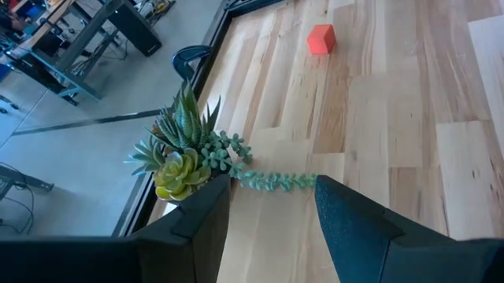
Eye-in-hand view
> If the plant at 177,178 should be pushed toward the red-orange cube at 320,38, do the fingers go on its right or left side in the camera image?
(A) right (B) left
B
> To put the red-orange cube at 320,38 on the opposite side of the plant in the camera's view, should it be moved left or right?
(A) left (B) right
A
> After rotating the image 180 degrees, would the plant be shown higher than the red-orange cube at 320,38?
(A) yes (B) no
A
